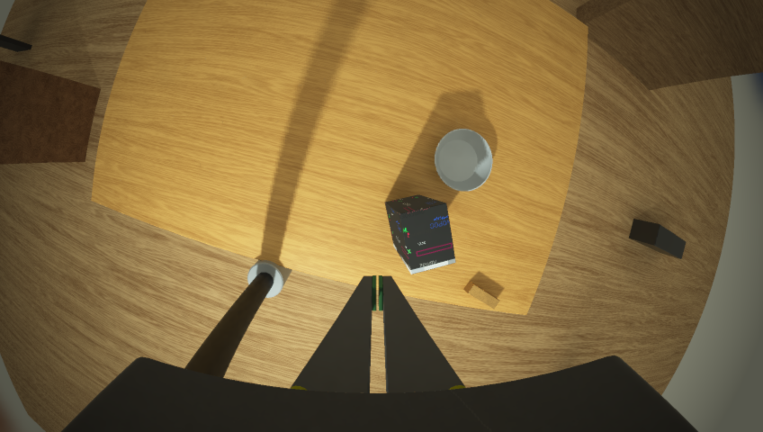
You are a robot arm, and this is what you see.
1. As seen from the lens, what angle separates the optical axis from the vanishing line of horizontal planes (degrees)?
80 degrees
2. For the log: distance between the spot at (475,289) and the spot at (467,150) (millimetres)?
340 millimetres
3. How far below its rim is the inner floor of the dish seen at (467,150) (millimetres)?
39 millimetres
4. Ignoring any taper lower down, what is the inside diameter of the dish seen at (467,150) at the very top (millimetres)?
137 millimetres
